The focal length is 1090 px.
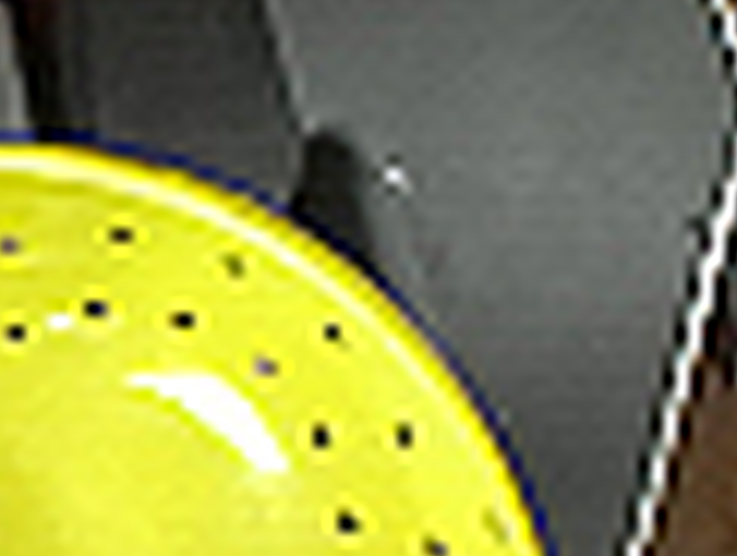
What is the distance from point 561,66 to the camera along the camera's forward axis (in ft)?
1.677

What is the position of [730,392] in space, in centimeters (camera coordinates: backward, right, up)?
(-53.0, 17.3, -5.4)

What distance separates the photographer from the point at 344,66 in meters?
0.570

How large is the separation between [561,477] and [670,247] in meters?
0.116

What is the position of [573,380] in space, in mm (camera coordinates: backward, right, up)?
(-506, 94, -47)

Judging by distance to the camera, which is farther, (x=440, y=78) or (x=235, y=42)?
(x=235, y=42)

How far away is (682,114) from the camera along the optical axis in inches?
19.00

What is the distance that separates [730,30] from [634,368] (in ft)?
0.509

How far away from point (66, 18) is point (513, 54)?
1.132 feet

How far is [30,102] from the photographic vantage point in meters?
0.692

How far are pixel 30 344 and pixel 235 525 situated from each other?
0.124ft

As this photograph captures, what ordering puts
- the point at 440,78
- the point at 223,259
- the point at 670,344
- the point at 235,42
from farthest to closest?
the point at 235,42 > the point at 440,78 > the point at 670,344 > the point at 223,259

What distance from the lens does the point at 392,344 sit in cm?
14.5

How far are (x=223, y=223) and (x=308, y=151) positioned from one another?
44.7cm

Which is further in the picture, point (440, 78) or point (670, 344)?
point (440, 78)

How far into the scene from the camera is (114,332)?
151 mm

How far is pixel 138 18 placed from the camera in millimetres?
687

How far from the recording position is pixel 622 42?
0.496 m

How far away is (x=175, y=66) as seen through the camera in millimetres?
667

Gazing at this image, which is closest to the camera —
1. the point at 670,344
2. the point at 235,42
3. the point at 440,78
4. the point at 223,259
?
the point at 223,259

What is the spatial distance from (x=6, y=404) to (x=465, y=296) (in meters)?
0.394

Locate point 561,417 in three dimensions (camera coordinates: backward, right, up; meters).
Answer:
(-0.509, 0.089, -0.063)

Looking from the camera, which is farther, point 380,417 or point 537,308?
point 537,308
